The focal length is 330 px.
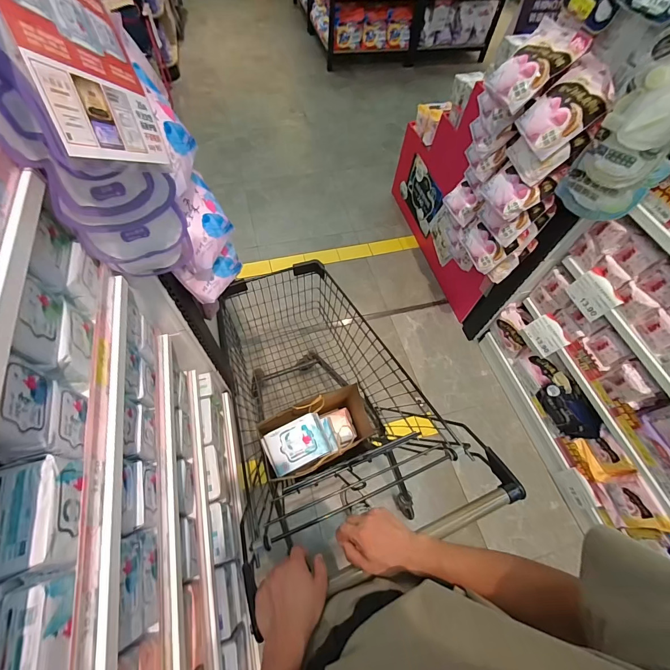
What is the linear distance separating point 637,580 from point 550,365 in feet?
3.777

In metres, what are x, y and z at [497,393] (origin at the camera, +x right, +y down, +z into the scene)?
(0.737, 0.264, 1.496)

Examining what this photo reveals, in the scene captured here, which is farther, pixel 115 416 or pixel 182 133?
pixel 182 133

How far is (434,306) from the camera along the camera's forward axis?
66.88 inches

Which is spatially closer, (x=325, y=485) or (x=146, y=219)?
(x=146, y=219)

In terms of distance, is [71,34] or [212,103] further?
[212,103]

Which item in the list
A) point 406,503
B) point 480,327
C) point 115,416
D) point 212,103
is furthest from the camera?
point 212,103

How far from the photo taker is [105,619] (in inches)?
16.73

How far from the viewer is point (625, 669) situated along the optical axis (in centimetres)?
21.0

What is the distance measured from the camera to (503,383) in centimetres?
149.8

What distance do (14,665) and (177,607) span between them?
1.110ft

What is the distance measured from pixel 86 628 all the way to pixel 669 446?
138.5 cm

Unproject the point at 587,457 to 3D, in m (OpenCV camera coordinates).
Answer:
(0.892, 0.432, 1.161)

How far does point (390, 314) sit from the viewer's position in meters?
1.656

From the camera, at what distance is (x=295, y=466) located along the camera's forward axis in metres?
0.749

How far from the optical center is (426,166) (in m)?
1.645

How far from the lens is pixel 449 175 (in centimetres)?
148.2

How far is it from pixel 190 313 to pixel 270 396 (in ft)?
1.152

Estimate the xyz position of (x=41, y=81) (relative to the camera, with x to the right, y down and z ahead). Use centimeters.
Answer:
(-28.0, -24.2, 31.4)

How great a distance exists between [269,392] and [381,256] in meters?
1.090

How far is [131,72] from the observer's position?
455mm

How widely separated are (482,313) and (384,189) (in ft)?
3.429

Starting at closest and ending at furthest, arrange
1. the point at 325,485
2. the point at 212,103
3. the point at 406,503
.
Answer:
the point at 406,503 → the point at 325,485 → the point at 212,103
